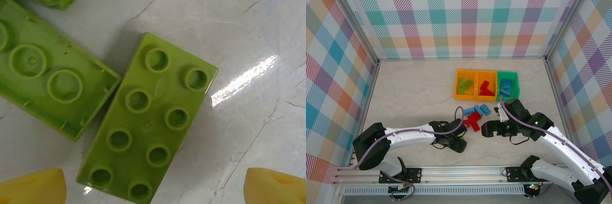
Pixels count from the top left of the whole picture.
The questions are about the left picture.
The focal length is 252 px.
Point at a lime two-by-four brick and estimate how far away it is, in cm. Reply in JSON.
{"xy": [147, 117], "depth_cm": 9.4}
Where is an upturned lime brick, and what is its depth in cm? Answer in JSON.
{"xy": [28, 76], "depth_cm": 9.4}
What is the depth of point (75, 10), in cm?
10.3
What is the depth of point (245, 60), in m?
0.12
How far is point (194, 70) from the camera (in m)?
0.09
